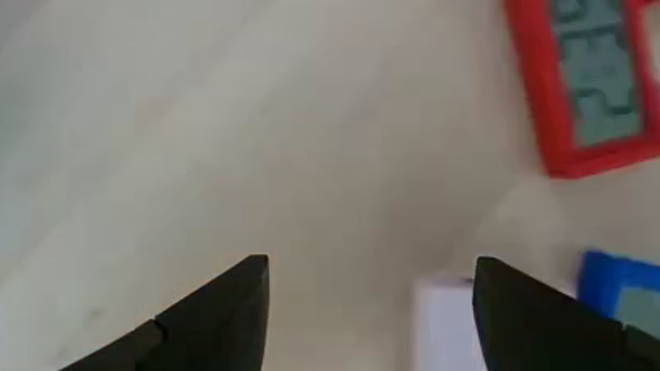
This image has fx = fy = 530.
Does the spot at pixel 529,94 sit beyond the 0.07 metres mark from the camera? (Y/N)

Y

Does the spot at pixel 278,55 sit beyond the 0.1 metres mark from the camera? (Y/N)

Y

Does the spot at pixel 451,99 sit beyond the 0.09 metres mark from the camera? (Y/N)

Y

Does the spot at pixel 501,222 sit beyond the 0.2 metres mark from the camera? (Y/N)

N

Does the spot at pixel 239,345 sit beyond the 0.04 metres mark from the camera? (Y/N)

Y

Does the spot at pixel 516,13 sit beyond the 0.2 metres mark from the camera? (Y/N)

N

